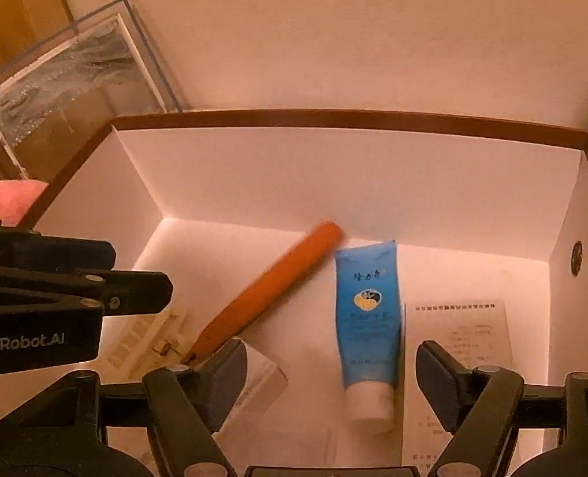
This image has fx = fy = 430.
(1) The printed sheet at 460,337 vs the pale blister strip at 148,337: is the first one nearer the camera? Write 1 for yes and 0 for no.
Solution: 1
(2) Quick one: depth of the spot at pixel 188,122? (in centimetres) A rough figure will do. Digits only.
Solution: 29
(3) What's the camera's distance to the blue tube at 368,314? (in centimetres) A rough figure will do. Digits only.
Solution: 27
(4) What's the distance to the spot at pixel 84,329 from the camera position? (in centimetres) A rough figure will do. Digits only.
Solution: 12
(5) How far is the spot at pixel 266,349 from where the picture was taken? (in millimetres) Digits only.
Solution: 283
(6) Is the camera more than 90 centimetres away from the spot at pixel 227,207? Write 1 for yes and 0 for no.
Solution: 0
